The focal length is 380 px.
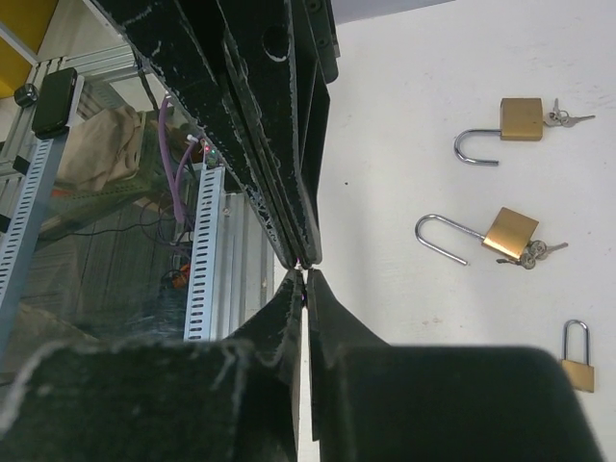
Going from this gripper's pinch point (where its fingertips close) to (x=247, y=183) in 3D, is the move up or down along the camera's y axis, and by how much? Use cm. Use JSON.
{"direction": "up", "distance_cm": 3.5}

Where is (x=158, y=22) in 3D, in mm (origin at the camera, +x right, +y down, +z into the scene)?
(-39, -54, 95)

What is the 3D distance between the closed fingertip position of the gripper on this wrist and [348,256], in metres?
0.358

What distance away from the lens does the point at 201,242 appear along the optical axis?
1.866 feet

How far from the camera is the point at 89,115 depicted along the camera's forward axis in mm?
995

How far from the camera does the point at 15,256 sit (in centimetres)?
63.6

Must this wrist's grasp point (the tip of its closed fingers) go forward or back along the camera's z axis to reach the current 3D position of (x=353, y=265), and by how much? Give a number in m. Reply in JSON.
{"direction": "forward", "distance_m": 0.347}

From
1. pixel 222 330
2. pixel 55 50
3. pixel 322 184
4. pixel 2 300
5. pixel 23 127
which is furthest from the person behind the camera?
pixel 55 50

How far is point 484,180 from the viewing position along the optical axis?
504 mm

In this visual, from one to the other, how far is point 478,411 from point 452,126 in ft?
1.904

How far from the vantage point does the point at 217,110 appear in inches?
4.44

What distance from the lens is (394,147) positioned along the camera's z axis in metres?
0.557

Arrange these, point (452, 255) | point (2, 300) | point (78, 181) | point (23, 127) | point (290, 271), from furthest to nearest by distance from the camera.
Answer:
1. point (78, 181)
2. point (23, 127)
3. point (2, 300)
4. point (452, 255)
5. point (290, 271)

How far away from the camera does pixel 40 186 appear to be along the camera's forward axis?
0.701 m

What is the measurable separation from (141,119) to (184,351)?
1093mm

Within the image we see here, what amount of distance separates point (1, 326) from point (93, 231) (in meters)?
0.394

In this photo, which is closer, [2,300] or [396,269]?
[396,269]

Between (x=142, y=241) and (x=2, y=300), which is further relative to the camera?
(x=142, y=241)

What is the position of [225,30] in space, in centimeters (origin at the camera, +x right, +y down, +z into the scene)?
(-2.3, -5.5, 10.1)

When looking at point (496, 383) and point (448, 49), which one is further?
point (448, 49)

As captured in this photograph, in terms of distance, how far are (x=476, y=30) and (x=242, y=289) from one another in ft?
1.848

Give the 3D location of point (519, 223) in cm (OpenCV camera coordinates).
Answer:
(25.6, -1.2, 45.4)

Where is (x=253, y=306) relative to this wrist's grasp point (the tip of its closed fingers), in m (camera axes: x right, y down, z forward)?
(-0.074, 0.081, 0.358)

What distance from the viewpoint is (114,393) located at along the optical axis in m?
0.031

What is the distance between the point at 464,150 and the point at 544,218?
0.138 m

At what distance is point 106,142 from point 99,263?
33.3 centimetres

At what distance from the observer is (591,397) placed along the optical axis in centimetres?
38.2
